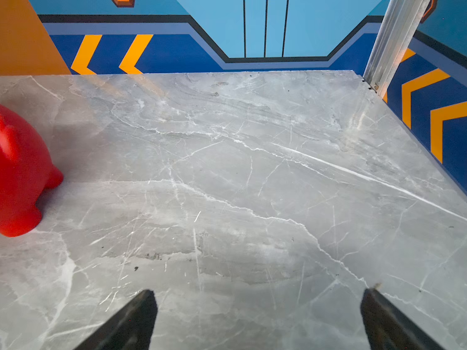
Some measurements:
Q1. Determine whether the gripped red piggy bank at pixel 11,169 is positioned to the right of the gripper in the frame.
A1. No.

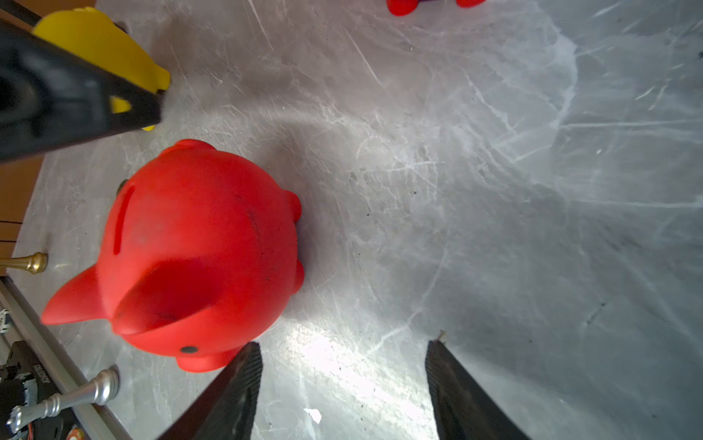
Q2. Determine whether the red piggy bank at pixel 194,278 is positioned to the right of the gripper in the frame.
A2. No.

